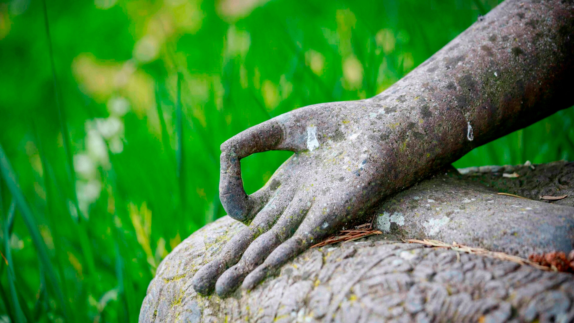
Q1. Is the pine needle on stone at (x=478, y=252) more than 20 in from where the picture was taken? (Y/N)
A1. N.

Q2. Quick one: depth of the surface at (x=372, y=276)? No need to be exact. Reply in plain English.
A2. The distance from the camera to the surface at (x=372, y=276) is 27 cm.

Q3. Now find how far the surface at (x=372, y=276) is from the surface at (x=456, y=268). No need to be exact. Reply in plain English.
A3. The segment joining the surface at (x=456, y=268) and the surface at (x=372, y=276) has a length of 5 cm.

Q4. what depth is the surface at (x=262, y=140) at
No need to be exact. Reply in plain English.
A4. The surface at (x=262, y=140) sits 34 cm from the camera.

